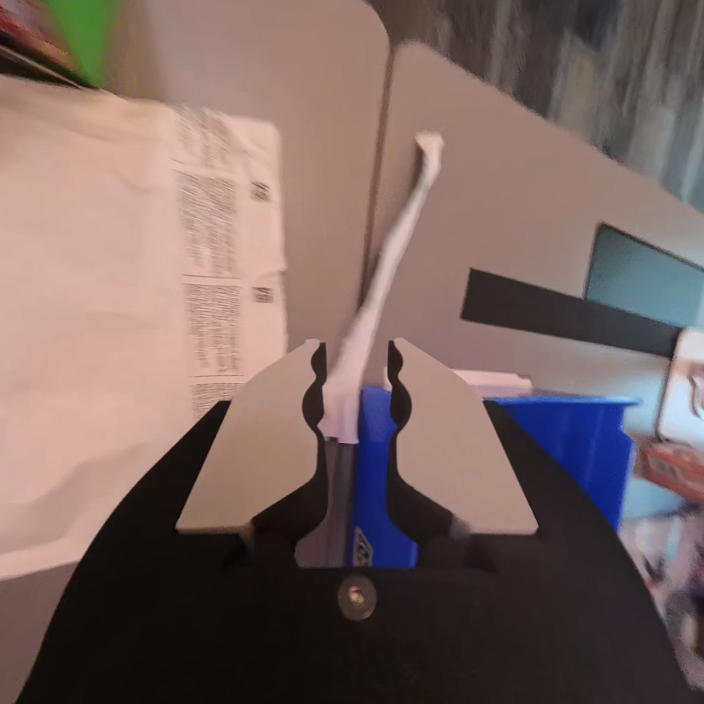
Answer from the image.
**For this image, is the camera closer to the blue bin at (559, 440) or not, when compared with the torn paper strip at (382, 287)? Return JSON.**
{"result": false}

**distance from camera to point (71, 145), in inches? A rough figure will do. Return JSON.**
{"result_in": 7}

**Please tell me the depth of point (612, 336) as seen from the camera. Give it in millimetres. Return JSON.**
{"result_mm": 401}

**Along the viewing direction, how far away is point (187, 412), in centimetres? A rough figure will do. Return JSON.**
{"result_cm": 21}

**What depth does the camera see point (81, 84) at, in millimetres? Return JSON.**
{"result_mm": 175}

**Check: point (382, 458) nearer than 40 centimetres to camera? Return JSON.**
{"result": true}

